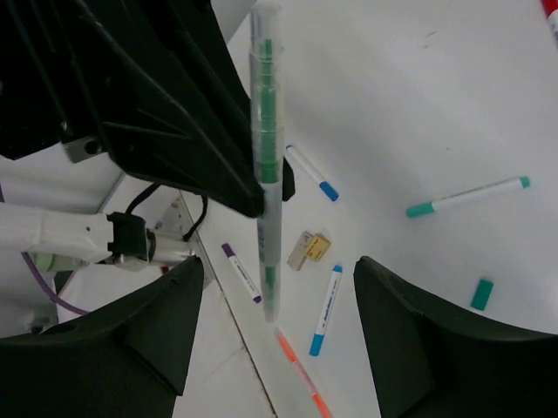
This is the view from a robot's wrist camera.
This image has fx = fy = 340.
In the real scene, pixel (317, 345) and pixel (360, 175) are separated by 9.0 inches, point to point.
Seen from the camera, pixel (132, 356) lies at a depth of 3.0 inches.
In this image, the depth of pixel (360, 175) is roughly 17.8 inches.
Measured from the camera, the closer of pixel (200, 137) and pixel (317, 345) is pixel (200, 137).
The distance from the camera to pixel (530, 89) is 13.6 inches.
Comparing how far pixel (149, 264) and pixel (336, 347) are from the camera, the farther is pixel (149, 264).
The real-world distance between pixel (149, 264) and pixel (336, 347) is approximately 13.6 inches.
